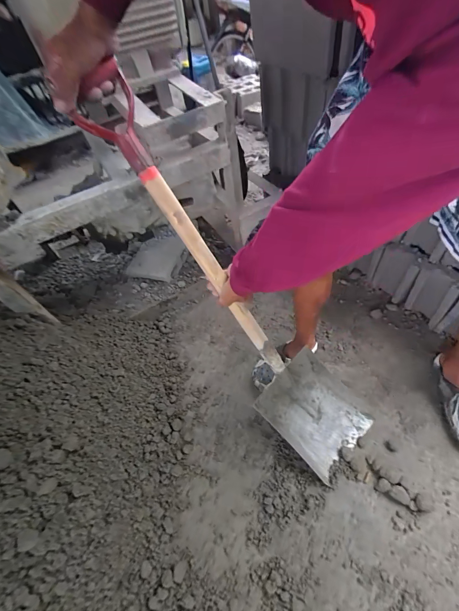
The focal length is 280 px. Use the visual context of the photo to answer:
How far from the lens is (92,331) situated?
98.8 centimetres

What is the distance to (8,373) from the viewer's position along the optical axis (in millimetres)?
712

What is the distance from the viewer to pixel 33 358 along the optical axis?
2.545ft

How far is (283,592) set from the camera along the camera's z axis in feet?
2.025

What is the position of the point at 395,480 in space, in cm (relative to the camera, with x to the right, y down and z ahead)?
(42.0, 44.4, 70.1)

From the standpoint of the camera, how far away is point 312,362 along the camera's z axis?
0.806 meters

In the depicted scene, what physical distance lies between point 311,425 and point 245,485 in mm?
240

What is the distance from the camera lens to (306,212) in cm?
31.7

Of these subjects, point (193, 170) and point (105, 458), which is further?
point (193, 170)

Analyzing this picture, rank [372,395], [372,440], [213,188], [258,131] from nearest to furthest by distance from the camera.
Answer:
[372,440]
[372,395]
[213,188]
[258,131]

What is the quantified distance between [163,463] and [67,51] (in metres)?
0.894

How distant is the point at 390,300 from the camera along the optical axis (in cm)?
105.0

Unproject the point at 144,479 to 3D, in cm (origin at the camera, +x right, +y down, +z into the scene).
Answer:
(-23.0, 47.1, 74.7)

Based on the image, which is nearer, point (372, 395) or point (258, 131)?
point (372, 395)

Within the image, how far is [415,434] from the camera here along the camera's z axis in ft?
2.532

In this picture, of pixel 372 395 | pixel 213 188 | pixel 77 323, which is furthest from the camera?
pixel 213 188

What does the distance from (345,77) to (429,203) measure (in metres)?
0.388

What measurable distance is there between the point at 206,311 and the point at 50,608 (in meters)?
0.869

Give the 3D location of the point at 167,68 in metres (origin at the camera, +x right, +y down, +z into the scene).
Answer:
(-0.200, -0.764, 0.888)

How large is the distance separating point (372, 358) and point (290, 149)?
945mm

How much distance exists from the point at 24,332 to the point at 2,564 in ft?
1.802

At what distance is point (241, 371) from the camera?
0.951m

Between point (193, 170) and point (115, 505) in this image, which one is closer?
point (115, 505)
